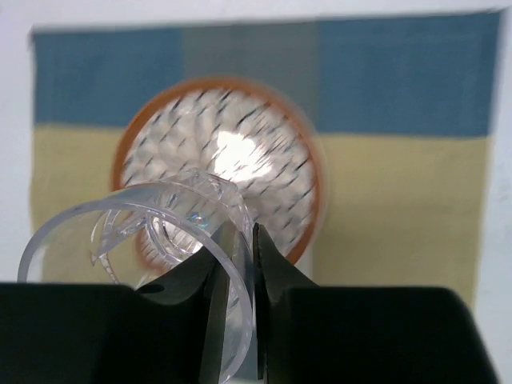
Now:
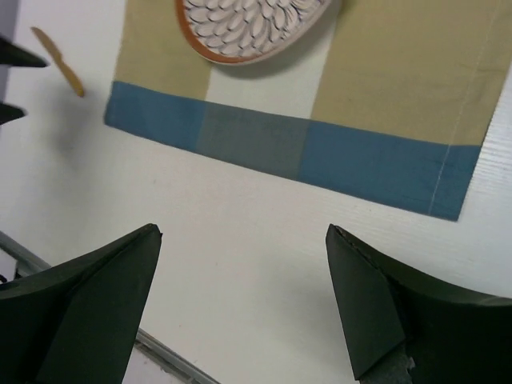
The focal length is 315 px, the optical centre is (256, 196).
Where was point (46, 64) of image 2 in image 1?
out of view
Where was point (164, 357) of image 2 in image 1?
out of view
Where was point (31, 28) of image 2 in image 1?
out of view
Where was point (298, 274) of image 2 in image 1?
out of view
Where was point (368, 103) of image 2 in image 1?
hidden
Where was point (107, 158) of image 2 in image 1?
out of view
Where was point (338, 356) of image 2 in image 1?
out of view
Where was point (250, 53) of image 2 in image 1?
hidden
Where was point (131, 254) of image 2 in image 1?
on the gripper
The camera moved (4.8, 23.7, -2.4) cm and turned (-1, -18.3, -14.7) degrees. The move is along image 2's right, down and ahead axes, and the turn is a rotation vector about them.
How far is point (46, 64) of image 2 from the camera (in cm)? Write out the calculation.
Match in image 1: out of view, so can't triangulate
Estimated depth: about 40.1 cm
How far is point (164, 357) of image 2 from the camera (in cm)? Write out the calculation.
Match in image 1: out of view, so can't triangulate
Estimated depth: about 41.1 cm
